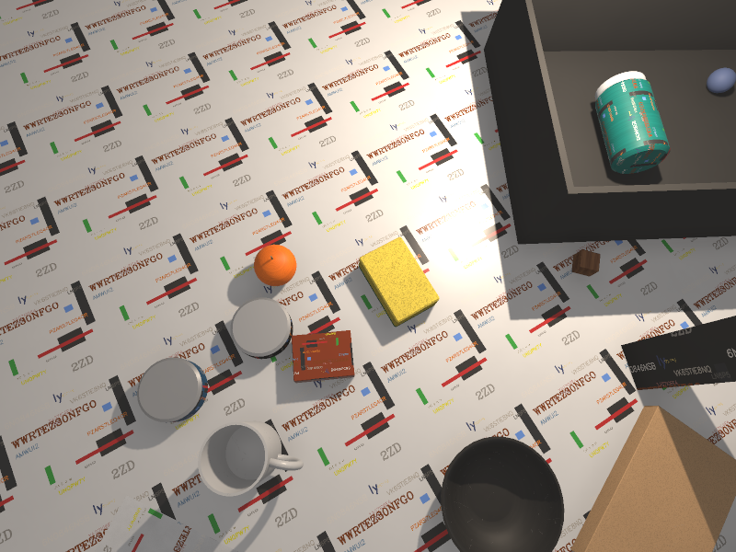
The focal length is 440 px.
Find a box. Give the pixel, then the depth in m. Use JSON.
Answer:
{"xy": [322, 356], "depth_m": 0.611}

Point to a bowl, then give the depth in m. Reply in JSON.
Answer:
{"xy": [501, 499], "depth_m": 0.590}

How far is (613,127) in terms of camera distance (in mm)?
720

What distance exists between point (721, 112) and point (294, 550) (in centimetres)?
102.7

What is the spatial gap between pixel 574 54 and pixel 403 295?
601mm

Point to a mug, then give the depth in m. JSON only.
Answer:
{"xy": [242, 457], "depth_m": 0.590}

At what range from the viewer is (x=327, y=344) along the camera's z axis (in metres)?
0.62

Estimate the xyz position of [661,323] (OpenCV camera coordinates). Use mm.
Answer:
(459, 74, 681)

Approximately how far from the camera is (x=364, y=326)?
2.157 ft

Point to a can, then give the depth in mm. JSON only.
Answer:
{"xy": [261, 327], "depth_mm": 614}

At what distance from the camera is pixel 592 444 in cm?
62.1

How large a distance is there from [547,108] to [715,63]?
1.735ft

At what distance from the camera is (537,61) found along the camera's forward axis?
61.6 cm

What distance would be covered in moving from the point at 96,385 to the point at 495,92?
2.612 feet

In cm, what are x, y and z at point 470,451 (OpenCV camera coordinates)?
(13.8, 23.5, 58.5)

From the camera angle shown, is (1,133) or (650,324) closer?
(650,324)

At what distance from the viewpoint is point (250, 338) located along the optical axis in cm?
60.9

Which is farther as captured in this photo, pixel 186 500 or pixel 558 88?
pixel 558 88

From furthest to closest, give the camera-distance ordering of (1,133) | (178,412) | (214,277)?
(1,133), (214,277), (178,412)

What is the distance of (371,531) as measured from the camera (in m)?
0.57

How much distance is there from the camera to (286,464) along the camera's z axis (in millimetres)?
508
